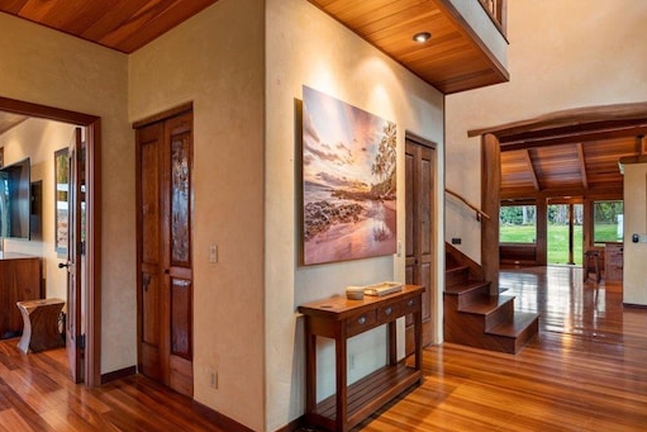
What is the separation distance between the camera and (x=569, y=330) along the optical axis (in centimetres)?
510

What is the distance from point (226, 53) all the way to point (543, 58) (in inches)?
183

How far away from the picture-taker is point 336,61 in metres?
2.96

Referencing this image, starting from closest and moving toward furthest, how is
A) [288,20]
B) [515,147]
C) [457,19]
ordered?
[288,20], [457,19], [515,147]

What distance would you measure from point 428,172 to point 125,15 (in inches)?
125

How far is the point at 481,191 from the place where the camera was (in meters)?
5.58

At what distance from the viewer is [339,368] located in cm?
240

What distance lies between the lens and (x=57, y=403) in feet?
9.10

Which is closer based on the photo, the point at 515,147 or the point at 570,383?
the point at 570,383

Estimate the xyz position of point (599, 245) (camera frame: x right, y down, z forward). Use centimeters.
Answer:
(795, 86, 1211)

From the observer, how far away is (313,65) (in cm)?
274

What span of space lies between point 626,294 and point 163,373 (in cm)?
685

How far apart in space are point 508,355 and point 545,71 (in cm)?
368

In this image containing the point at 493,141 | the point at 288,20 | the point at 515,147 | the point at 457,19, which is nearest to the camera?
the point at 288,20

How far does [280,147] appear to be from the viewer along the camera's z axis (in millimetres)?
2480

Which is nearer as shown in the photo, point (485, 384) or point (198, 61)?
point (198, 61)

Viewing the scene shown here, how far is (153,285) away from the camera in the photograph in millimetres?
3283

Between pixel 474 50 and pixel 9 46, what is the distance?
3.57 metres

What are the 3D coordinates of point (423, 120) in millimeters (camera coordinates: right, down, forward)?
(1021, -976, 4252)

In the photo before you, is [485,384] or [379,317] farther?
[485,384]

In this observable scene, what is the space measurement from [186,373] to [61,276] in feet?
7.87

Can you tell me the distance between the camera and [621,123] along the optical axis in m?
5.28

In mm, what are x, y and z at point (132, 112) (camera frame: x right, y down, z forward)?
(-1657, -894, 3404)
